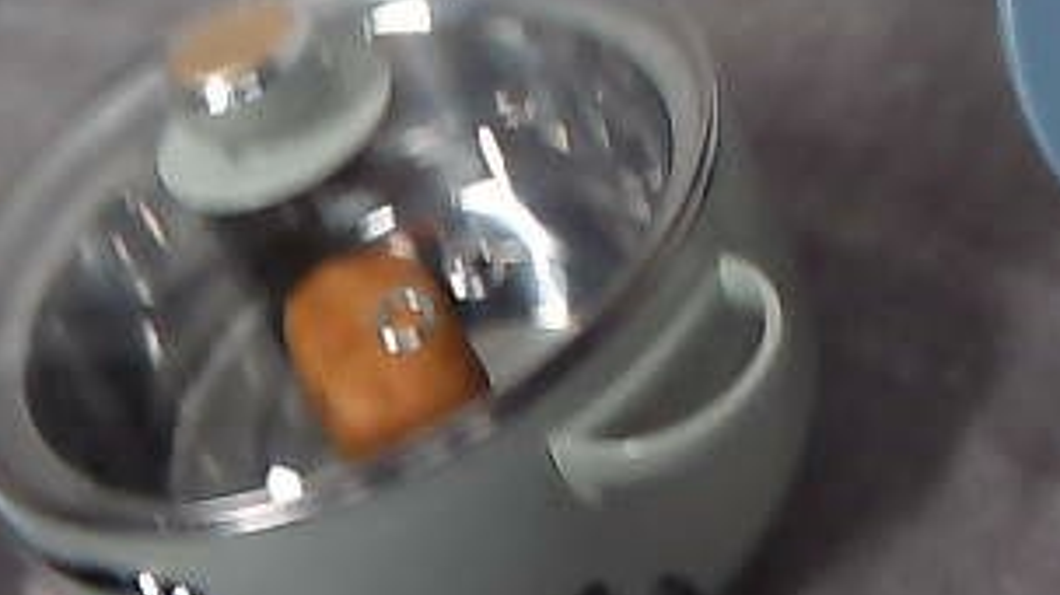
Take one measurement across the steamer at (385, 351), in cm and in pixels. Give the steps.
Physical span ≈ 22.1 cm
Edges: (6, 517), (756, 191)
Span in pixels = √((756 - 6)² + (517 - 191)²) = 818 px
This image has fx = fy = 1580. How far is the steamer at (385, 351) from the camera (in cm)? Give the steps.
Depth = focal length · physical span / span in pixels = 1580 · 22.1 / 818 = 42.7 cm
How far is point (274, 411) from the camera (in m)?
0.539
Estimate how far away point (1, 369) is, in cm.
46.8
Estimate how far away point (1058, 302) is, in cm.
53.2
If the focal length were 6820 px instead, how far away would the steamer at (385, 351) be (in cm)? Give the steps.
Depth = focal length · physical span / span in pixels = 6820 · 22.1 / 818 = 184.3 cm
